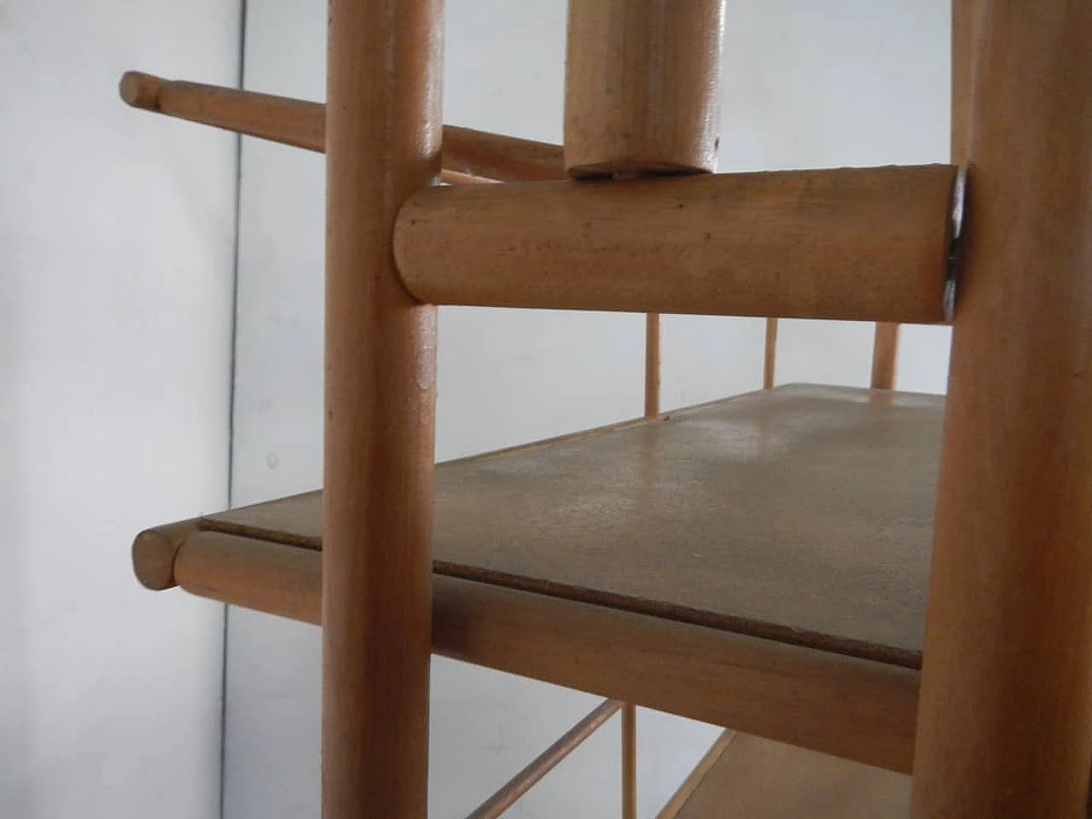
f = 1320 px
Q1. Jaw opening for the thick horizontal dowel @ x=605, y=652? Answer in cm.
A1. about 2 centimetres

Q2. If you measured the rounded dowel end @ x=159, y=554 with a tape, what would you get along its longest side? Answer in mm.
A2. about 25 millimetres

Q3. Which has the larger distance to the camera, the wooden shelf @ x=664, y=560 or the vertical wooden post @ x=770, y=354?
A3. the vertical wooden post

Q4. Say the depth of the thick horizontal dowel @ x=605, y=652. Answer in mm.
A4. about 391 millimetres

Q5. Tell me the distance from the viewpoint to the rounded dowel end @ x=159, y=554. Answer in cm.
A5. about 47 centimetres

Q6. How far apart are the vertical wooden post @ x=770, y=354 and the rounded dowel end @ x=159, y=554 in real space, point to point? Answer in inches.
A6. about 24 inches

